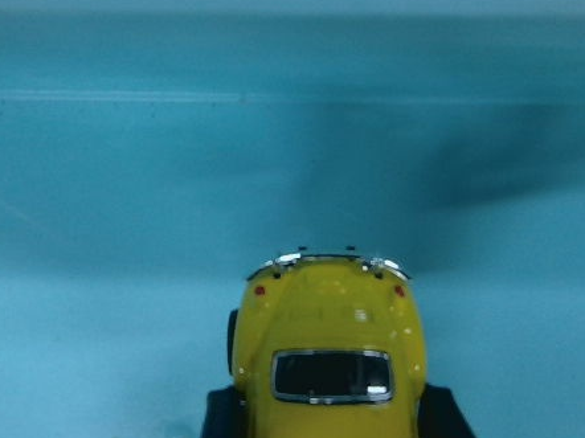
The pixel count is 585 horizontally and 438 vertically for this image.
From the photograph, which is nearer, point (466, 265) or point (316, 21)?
point (316, 21)

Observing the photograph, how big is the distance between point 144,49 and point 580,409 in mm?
171

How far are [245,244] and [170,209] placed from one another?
0.03 meters

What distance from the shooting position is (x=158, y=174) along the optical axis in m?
0.19

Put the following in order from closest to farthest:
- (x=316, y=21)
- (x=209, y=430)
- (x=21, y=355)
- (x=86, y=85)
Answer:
1. (x=316, y=21)
2. (x=209, y=430)
3. (x=86, y=85)
4. (x=21, y=355)

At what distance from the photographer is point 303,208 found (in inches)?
7.47

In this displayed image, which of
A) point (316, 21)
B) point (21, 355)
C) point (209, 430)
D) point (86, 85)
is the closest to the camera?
point (316, 21)

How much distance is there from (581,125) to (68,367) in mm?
178

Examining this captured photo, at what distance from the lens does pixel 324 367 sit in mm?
130

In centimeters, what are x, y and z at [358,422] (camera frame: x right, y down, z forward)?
(1.3, 4.2, 12.6)

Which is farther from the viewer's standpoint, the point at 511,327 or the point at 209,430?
the point at 511,327

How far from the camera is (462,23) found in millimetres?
109

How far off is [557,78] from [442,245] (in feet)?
0.19

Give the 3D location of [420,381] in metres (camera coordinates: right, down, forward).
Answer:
(0.029, 0.037, 0.139)

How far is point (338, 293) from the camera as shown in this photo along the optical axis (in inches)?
5.49

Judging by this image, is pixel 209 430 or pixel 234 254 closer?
pixel 209 430

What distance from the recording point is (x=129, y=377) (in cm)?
19.7

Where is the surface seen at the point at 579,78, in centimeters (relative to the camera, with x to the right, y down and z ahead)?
(7.7, -3.7, 16.3)

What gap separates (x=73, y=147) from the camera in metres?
0.19

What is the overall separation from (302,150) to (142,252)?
0.06 meters

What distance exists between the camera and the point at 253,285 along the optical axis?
5.67 inches

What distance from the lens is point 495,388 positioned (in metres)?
0.20

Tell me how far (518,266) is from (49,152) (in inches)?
5.89
